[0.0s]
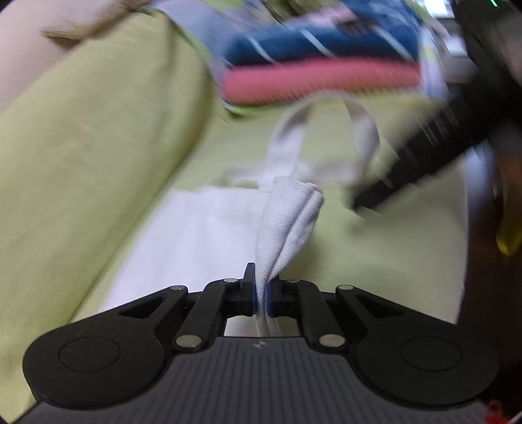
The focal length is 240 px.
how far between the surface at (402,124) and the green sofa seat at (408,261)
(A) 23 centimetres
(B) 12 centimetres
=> A
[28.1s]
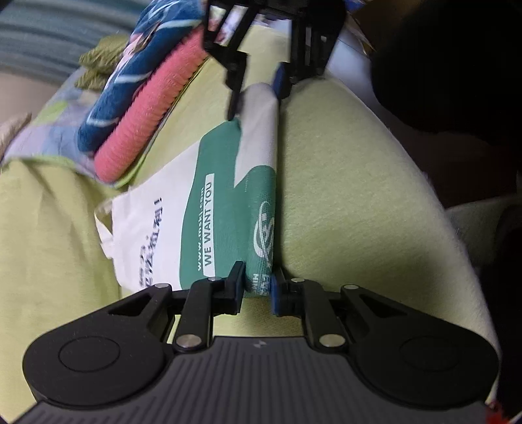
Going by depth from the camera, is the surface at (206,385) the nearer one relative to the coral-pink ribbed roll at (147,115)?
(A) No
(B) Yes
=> B
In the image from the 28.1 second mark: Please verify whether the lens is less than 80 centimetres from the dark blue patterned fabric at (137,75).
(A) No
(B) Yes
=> B
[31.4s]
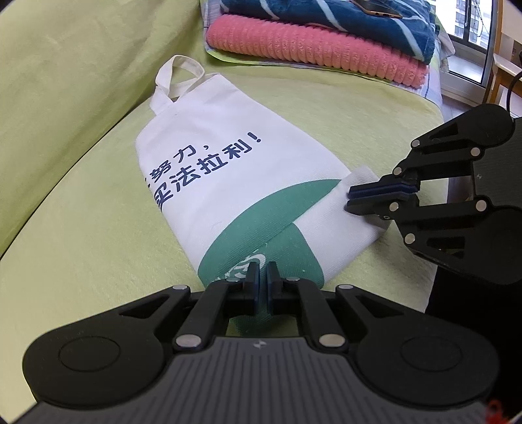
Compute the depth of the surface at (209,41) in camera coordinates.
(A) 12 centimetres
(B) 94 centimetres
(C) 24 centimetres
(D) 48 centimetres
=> D
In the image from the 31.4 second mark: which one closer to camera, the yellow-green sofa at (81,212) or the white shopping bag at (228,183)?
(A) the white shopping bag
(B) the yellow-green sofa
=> A
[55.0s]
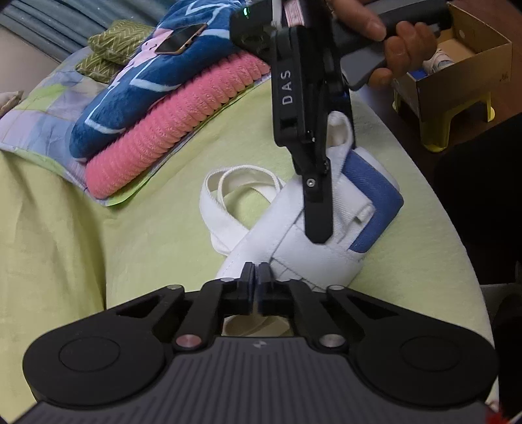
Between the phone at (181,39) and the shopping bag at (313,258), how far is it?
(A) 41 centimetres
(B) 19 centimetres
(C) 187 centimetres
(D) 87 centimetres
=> A
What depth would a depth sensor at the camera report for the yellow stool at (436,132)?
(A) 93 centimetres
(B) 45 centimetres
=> B
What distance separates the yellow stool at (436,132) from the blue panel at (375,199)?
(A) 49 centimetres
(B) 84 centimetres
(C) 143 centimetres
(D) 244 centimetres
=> A
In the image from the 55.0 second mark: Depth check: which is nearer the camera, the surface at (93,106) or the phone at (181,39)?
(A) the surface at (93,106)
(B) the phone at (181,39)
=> B
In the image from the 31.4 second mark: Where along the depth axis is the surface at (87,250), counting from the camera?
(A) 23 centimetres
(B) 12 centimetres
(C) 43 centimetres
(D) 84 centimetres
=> A
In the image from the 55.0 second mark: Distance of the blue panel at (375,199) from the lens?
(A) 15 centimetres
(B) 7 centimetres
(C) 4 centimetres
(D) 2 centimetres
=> A
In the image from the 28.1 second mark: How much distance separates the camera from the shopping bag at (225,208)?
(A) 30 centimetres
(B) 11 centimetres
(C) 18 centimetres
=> C
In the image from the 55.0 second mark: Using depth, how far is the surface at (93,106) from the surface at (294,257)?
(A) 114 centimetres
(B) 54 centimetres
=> B
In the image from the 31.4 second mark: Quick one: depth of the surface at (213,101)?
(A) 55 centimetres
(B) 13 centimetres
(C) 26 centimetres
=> C
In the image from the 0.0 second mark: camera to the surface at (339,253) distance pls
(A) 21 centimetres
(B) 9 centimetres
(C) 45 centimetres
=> A
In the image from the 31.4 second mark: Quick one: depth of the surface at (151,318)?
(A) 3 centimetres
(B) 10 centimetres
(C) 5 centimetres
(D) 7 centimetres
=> D
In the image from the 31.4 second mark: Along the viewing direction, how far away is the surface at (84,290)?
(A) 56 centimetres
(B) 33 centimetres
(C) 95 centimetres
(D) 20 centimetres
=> D
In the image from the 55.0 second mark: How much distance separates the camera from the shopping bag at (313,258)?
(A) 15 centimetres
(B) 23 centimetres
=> A
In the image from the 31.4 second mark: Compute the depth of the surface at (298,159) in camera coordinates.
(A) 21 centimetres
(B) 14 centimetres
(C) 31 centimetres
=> A
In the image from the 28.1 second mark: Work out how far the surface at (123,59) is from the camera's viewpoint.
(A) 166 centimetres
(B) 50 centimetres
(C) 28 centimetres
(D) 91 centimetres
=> B
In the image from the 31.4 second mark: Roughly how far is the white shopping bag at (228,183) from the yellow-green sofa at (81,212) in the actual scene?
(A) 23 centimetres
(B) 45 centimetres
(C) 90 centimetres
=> A
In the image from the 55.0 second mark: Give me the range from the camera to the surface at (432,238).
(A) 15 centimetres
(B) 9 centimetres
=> A
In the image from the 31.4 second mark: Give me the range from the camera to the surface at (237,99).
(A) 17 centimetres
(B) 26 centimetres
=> B
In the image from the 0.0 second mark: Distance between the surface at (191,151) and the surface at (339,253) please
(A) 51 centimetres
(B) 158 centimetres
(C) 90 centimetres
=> A
